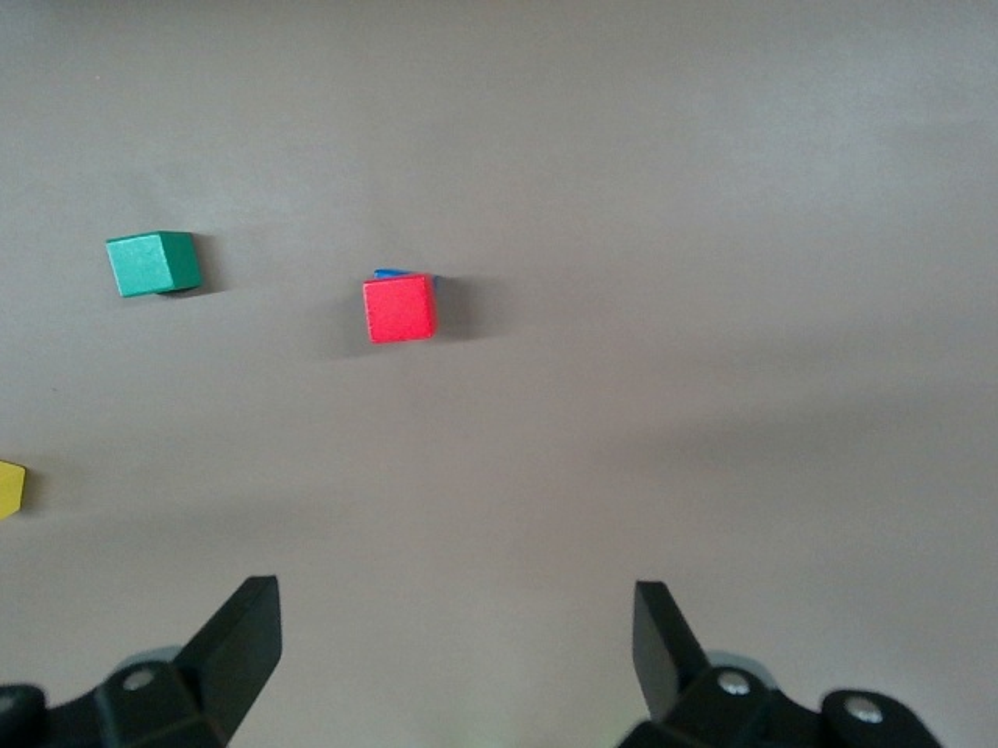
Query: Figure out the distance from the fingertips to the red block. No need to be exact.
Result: 343 mm
